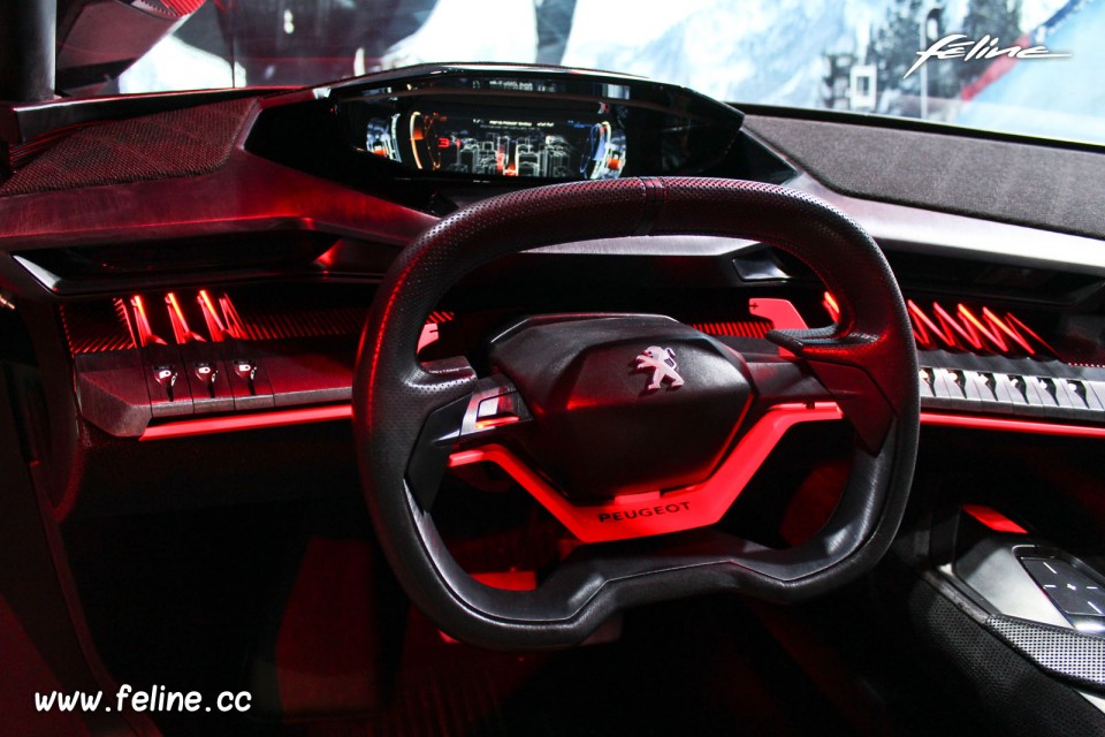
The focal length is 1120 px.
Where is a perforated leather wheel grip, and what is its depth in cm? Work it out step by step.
Pixel: (662, 555)
Edges: (358, 458), (915, 352)
Size in pixels = √((915 - 358)² + (458 - 352)²) = 567 px
True size ≈ 35.2 cm
Depth = focal length · true size / size in pixels = 1120 · 35.2 / 567 = 69.5 cm
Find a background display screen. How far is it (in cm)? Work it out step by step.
Pixel: (500, 144)
Edges: (364, 135), (624, 149)
Size in pixels = √((624 - 364)² + (149 - 135)²) = 260 px
True size ≈ 21.9 cm
Depth = focal length · true size / size in pixels = 1120 · 21.9 / 260 = 94.3 cm
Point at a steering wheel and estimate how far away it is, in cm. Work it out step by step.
Pixel: (630, 412)
Edges: (358, 449), (915, 371)
Size in pixels = √((915 - 358)² + (449 - 371)²) = 562 px
True size ≈ 36.7 cm
Depth = focal length · true size / size in pixels = 1120 · 36.7 / 562 = 73.1 cm
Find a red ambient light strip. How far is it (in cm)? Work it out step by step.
Pixel: (653, 502)
Edges: (449, 464), (843, 416)
Size in pixels = √((843 - 449)² + (464 - 416)²) = 397 px
True size ≈ 26.9 cm
Depth = focal length · true size / size in pixels = 1120 · 26.9 / 397 = 75.9 cm
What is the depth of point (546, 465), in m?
0.743
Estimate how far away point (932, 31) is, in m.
1.298
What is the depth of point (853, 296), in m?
0.727
